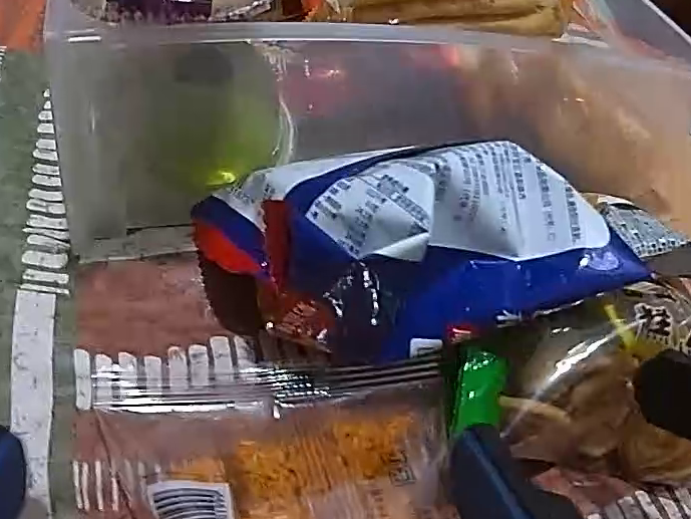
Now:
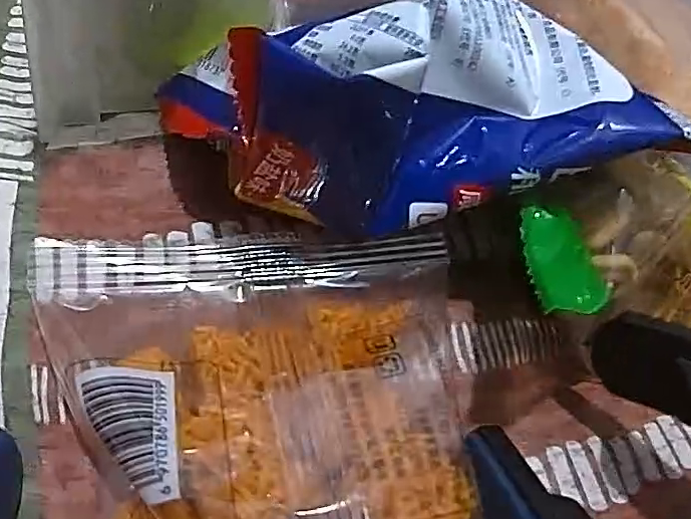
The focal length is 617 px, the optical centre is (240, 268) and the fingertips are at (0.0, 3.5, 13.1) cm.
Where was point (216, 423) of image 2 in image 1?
out of view
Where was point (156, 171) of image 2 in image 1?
[180, 285]
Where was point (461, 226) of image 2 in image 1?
[454, 351]
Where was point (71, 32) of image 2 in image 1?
[99, 156]
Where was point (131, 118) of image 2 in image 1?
[155, 234]
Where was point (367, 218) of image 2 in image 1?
[376, 353]
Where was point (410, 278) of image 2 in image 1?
[412, 394]
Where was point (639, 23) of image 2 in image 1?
[627, 120]
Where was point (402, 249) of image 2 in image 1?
[405, 370]
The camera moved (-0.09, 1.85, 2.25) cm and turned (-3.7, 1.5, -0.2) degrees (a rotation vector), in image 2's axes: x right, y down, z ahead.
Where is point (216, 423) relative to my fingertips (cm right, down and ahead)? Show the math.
Same point in image 1: out of view, so can't triangulate
Depth by eye: about 10.8 cm
Right of the camera = (x - centre x) * depth / focal length = (216 - 240) * 10.8 / 617 = -0.4 cm
Down from the camera = (y - centre y) * depth / focal length = (423 - 268) * 10.8 / 617 = 2.7 cm
Offset = (right, down, depth) - fingertips = (-0.4, 2.7, 10.8) - (0.0, 3.5, 13.1) = (-0.4, -0.8, -2.3) cm
Between the fingers? maybe
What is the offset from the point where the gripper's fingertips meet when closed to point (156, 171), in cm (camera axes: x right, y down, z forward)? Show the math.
Same point in image 1: (180, 285)
Lens distortion: small
Corrected for the turn = (180, 285) rotated by (3.7, -1.5, 0.2) degrees = (164, 245)
Shift in y = 245 - 171 = 74 px
Pixels from centre = 245 - 268 = -23 px
Depth = (focal length * move down - pixels from centre * move ahead) / shift = (617 * 1.85 - (-23) * 2.25) / 74 = (1141.45 - (-51.75)) / 74 = 1193.2 / 74 = 16.1 cm
Right of the camera = (x - centre x) * depth / focal length = (156 - 240) * 16.1 / 617 = -2.2 cm
Down from the camera = (y - centre y) * depth / focal length = (171 - 268) * 16.1 / 617 = -2.5 cm
Offset = (right, down, depth) - fingertips = (-2.2, -2.5, 16.1) - (0.0, 3.5, 13.1) = (-2.2, -6.0, 3.0) cm
Between the fingers? no
